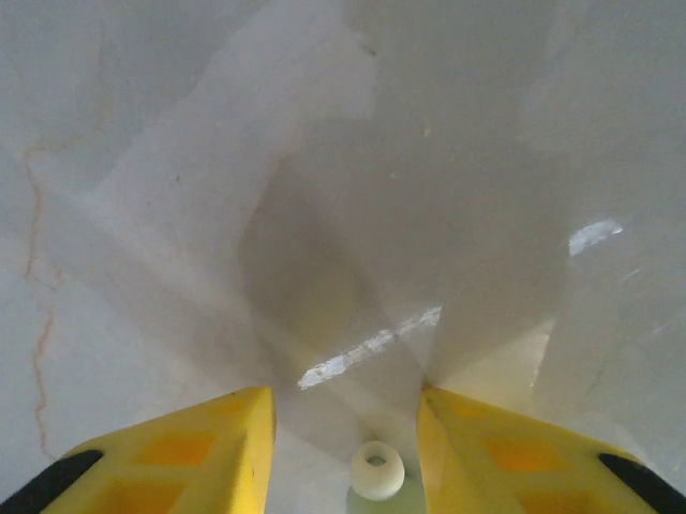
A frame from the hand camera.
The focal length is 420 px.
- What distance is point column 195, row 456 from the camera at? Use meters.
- approximately 0.069 m
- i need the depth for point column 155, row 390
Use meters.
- approximately 0.107 m
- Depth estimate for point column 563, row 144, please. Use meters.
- approximately 0.061 m
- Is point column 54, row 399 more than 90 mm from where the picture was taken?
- yes
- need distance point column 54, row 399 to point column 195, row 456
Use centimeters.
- approximately 7.6 cm
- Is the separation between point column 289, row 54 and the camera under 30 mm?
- no
